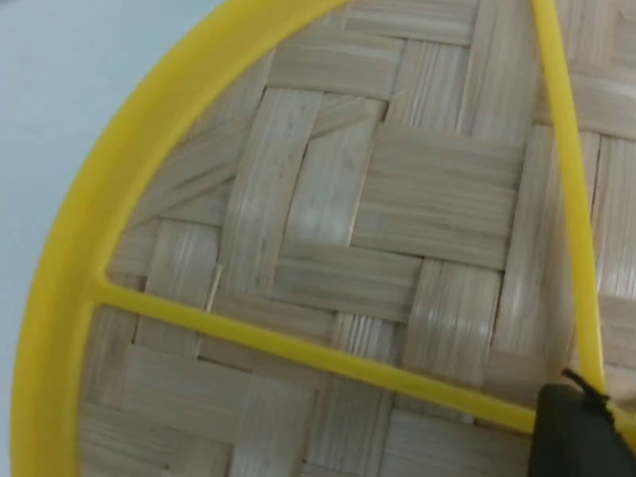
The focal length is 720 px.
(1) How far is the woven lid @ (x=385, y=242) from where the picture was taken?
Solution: approx. 12.6 cm
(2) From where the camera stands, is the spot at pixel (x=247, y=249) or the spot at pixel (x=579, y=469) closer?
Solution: the spot at pixel (x=579, y=469)
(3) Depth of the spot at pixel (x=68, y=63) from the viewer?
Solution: approx. 46.8 cm
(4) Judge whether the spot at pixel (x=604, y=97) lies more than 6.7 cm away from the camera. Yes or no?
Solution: yes
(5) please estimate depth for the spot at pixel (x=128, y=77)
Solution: approx. 45.6 cm
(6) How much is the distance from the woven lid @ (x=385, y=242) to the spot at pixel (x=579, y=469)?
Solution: approx. 5.1 cm
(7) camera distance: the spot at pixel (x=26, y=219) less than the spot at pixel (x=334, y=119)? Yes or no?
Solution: no
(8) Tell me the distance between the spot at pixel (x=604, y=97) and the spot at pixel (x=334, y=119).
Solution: approx. 4.9 cm
